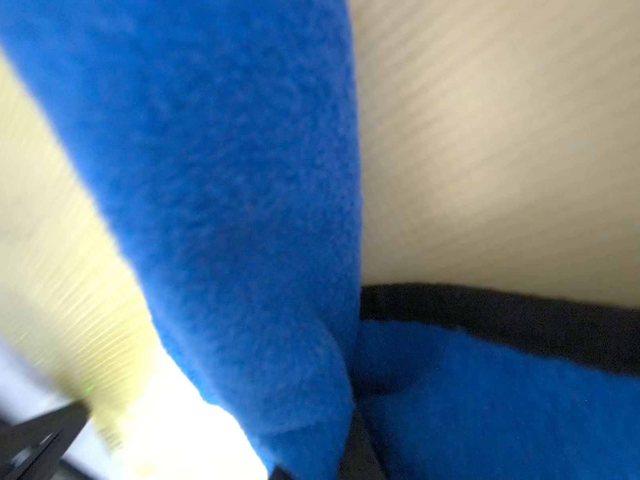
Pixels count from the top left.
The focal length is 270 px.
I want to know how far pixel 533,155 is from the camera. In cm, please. 6.0 centimetres
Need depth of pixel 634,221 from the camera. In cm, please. 5.9 centimetres
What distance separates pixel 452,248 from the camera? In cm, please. 7.5 centimetres
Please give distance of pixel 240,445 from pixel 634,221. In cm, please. 18.7 centimetres
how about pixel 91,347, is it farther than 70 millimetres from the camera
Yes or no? yes
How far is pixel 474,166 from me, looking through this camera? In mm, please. 65 millimetres
